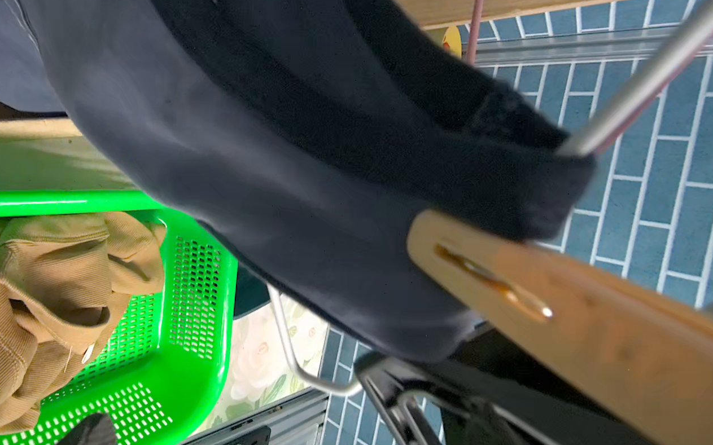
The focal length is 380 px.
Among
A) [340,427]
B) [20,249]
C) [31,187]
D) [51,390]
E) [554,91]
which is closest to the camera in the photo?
[20,249]

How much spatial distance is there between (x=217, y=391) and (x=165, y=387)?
0.221 feet

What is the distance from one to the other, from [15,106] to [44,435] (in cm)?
30.2

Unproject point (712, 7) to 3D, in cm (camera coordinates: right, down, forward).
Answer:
(6.2, -3.6, 7.9)

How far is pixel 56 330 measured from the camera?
264 millimetres

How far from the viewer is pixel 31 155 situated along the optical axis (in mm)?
299

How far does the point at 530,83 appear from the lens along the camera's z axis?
76.9cm

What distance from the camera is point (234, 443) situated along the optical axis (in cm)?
63.6

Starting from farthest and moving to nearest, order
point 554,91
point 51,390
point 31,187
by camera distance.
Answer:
point 554,91 → point 51,390 → point 31,187

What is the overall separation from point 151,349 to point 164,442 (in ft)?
0.352

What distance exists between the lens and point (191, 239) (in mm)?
429

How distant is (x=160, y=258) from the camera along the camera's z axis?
396 millimetres

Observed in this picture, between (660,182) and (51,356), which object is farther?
(660,182)

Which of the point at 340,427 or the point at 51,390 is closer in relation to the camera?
the point at 51,390

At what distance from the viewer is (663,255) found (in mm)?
677

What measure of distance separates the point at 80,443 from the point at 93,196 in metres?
0.270

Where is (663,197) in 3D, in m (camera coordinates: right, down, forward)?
(0.459, -0.040, 0.681)

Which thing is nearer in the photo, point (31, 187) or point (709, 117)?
point (31, 187)

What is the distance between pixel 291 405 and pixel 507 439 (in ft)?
2.536

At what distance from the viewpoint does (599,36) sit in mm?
705

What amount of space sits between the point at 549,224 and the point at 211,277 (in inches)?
15.92

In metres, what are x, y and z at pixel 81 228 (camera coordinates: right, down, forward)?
(-0.241, 0.006, 0.295)

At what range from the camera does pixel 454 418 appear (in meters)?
0.124
